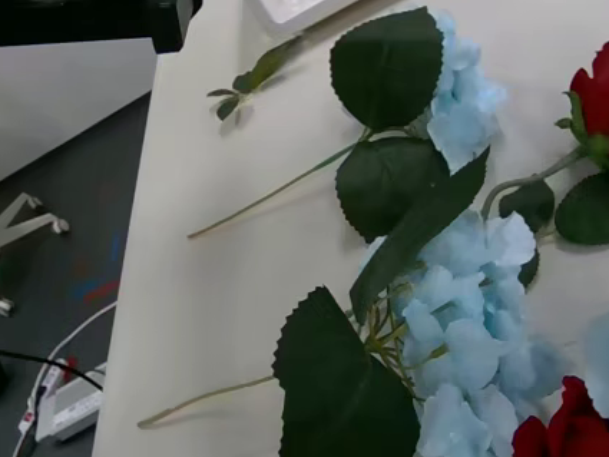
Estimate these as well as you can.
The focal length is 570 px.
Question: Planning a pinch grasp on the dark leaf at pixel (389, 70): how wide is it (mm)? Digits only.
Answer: 86

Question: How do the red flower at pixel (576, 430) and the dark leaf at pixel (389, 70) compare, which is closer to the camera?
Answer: red flower

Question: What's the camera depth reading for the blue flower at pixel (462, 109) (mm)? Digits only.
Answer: 398

